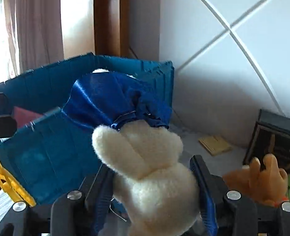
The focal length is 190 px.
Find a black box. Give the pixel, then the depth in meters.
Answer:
(289, 145), 0.469 meters

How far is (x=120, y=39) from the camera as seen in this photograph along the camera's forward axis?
0.77 m

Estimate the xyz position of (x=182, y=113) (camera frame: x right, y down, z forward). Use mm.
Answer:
(170, -21, 851)

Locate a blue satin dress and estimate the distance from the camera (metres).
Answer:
[111, 99], 0.098 metres

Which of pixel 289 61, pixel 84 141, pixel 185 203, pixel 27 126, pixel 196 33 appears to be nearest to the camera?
pixel 185 203

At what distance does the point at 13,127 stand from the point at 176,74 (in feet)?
2.40

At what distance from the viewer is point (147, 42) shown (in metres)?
0.81

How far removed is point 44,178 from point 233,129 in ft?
2.26

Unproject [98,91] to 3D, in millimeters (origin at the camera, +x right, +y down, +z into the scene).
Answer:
(-25, -14, 98)

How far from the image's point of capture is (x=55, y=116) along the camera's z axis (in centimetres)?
30.4

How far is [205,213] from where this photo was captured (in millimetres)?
77

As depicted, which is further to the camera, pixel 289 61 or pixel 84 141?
pixel 289 61

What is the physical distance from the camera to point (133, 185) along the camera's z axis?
8.9 centimetres

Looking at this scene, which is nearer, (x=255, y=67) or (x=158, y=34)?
(x=255, y=67)

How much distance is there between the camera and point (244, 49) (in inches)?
22.60

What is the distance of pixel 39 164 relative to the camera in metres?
0.28

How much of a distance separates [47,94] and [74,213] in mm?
692

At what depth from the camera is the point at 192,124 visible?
0.84 meters

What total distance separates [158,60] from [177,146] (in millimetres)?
765
